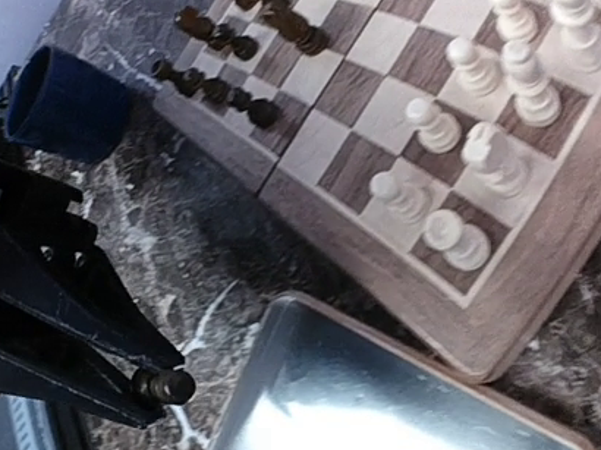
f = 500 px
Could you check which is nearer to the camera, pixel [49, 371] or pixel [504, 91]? pixel [49, 371]
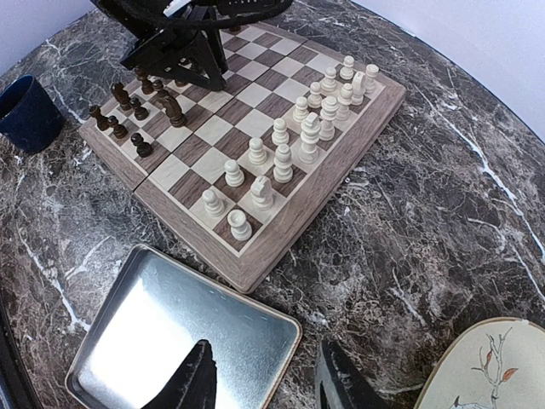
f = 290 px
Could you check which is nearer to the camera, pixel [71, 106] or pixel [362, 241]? pixel [362, 241]
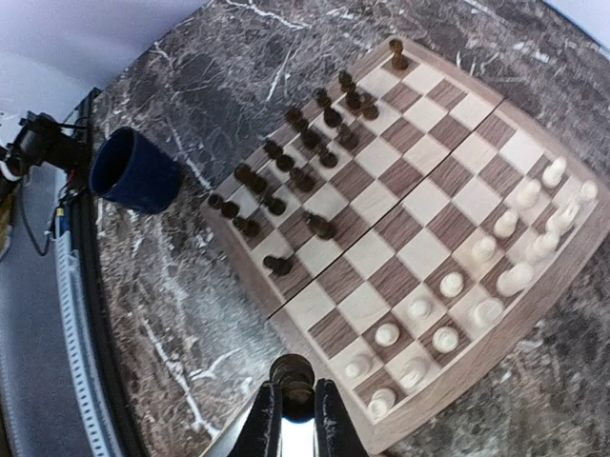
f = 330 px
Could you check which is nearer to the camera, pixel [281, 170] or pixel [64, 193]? pixel [281, 170]
